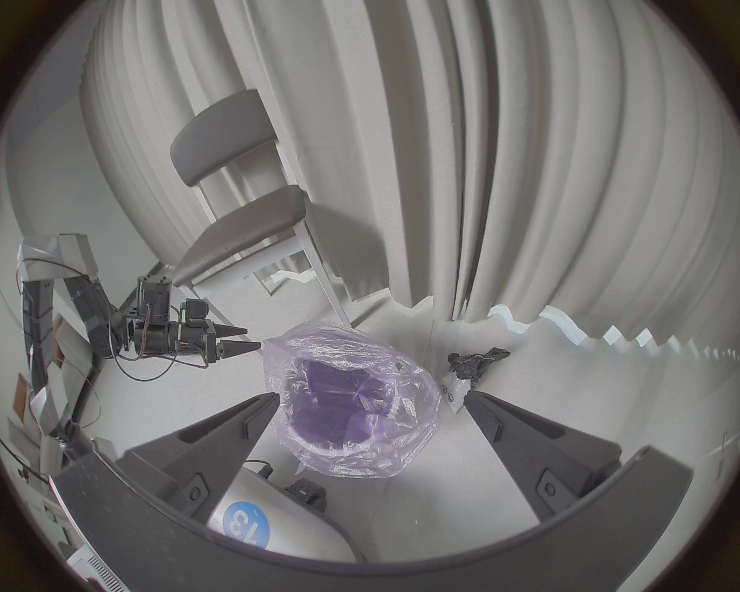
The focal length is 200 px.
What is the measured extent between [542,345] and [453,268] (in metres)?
0.408

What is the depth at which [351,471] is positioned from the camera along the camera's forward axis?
24.9cm

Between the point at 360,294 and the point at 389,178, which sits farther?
the point at 360,294

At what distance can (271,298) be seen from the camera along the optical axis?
0.918 meters

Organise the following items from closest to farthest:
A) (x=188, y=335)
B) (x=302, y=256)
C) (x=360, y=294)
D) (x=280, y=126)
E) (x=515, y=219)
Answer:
(x=188, y=335) → (x=515, y=219) → (x=280, y=126) → (x=360, y=294) → (x=302, y=256)

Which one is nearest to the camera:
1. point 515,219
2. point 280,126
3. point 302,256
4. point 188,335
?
point 188,335

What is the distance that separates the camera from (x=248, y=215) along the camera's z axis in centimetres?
46.2

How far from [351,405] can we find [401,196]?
1.498 feet

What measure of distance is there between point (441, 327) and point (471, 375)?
0.248 meters

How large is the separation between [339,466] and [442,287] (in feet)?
1.507

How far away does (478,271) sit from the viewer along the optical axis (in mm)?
447

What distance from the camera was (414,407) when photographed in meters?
0.234

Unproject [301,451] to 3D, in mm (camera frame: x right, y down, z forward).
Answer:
(-113, 256, 270)

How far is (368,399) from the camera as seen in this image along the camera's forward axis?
41.0cm

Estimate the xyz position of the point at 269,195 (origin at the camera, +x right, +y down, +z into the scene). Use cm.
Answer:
(-32.7, -33.1, 56.8)

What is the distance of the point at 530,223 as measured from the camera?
15.07 inches

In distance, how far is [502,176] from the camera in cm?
27.3

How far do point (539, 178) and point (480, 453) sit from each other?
0.639 meters

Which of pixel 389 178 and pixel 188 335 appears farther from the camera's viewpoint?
pixel 389 178

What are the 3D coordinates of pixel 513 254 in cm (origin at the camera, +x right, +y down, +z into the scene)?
(38.4, -11.3, 45.7)

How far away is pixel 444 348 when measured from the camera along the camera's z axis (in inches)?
22.69

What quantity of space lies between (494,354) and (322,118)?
635 millimetres

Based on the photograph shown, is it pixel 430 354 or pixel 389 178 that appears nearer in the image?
pixel 389 178
